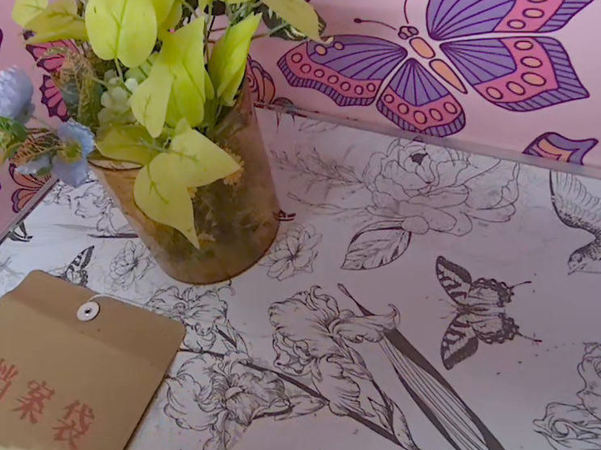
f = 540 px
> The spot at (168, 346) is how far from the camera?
0.500m, roughly.
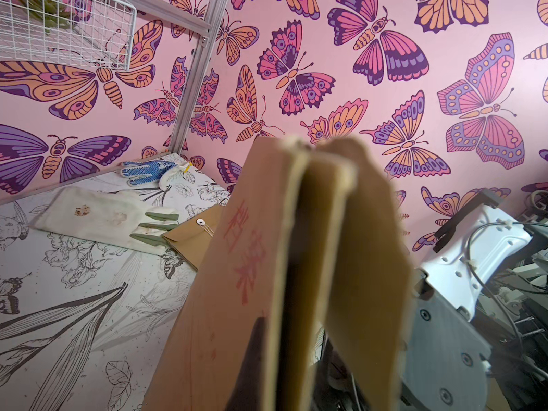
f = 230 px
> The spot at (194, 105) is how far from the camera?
0.816m, roughly.
